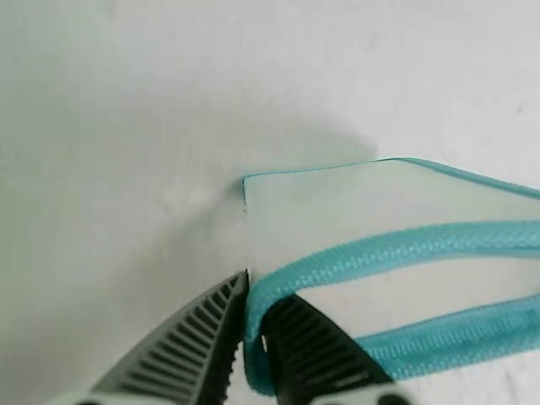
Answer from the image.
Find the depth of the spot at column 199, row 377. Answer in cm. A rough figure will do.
9 centimetres
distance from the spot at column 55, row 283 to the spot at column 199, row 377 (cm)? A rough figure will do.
24 centimetres
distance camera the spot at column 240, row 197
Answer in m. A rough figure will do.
0.29 metres
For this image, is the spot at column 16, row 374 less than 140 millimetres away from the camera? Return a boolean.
false
